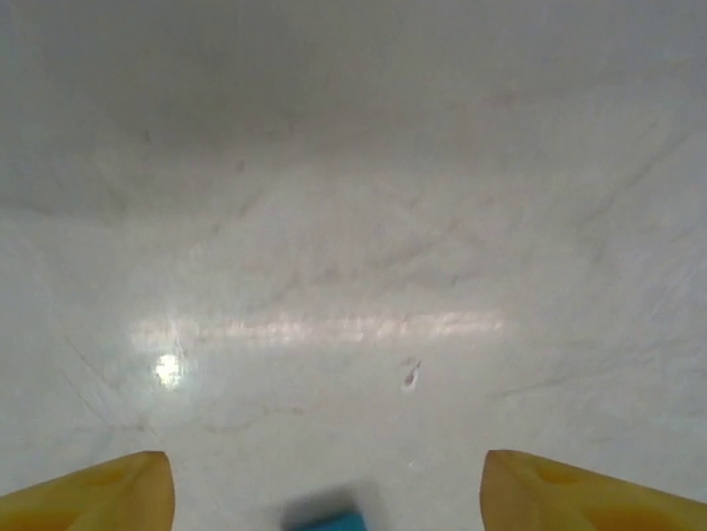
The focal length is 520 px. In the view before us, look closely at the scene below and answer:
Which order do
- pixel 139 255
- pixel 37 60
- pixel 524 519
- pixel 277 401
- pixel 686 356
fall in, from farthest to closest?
pixel 686 356, pixel 277 401, pixel 139 255, pixel 37 60, pixel 524 519

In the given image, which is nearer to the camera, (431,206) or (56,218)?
(56,218)

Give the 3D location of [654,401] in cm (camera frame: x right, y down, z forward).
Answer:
(11.4, 5.2, 20.1)

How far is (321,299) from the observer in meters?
0.16

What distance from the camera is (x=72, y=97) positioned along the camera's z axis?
124mm

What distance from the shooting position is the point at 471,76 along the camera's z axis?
0.470ft

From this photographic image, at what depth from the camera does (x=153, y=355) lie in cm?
15.3

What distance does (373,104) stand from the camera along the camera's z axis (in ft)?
0.46

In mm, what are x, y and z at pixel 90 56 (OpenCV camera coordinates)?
(-63, -50, 122)

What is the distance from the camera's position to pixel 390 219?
15.3 cm

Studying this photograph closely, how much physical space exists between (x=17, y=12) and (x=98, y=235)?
55mm

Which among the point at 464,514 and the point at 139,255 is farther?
the point at 464,514

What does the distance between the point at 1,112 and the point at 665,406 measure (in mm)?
239

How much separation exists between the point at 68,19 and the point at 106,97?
0.73 inches

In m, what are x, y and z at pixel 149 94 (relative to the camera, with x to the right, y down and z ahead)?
(-0.051, -0.043, 0.128)

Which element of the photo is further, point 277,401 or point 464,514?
point 464,514

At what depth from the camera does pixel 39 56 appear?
0.12m

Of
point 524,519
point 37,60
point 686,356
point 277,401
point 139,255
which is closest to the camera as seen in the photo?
point 524,519

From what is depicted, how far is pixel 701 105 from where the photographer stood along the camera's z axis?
0.16 m

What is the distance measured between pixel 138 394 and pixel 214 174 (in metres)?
0.07

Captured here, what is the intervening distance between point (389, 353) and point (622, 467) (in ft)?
0.39

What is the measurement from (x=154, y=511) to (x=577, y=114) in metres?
0.15

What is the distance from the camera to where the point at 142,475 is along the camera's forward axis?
7.6 cm
